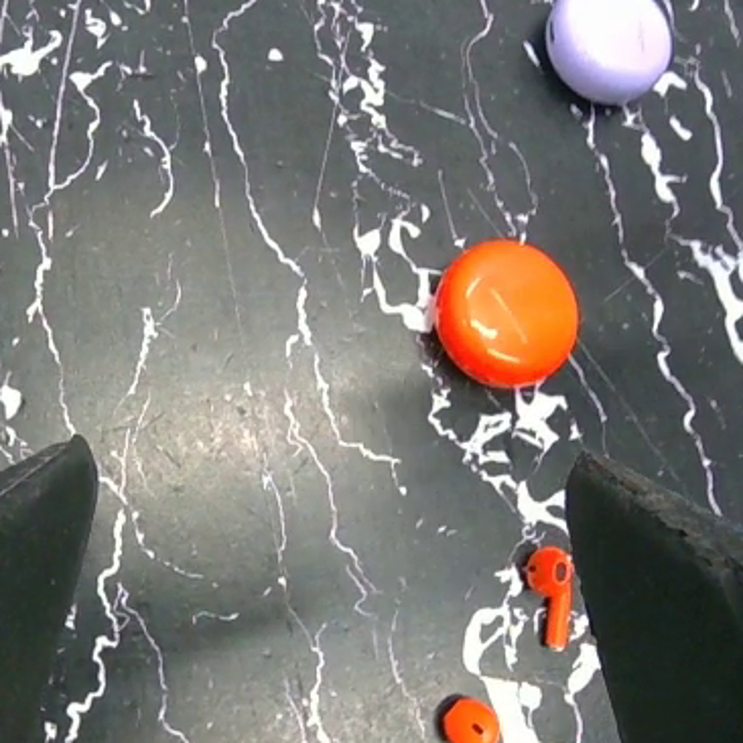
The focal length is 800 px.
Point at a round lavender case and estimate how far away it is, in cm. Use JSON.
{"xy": [605, 39], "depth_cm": 29.2}
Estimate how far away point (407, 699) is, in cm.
24.1
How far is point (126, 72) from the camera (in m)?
0.260
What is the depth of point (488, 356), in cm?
25.2
